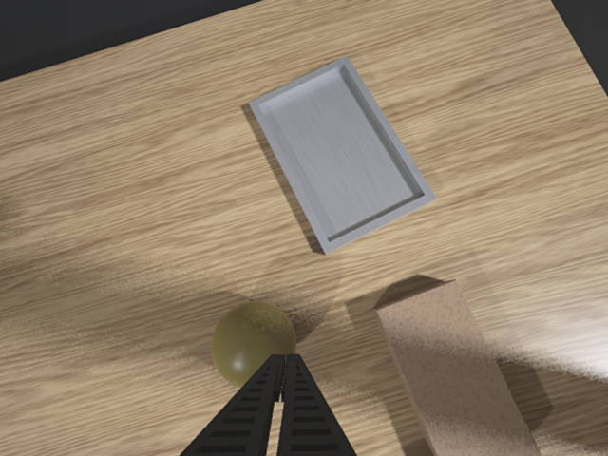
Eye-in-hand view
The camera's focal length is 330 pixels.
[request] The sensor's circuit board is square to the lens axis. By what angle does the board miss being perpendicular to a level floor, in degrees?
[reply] 76 degrees
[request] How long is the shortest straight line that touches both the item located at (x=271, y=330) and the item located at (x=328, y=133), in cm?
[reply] 5.4 cm
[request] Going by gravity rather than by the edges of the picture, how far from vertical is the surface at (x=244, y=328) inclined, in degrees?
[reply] 66 degrees
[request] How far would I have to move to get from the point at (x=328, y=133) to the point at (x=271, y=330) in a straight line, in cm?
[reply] 16.9 cm
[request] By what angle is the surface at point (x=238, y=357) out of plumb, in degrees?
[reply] 79 degrees
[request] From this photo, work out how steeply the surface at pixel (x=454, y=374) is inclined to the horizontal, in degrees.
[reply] 0 degrees
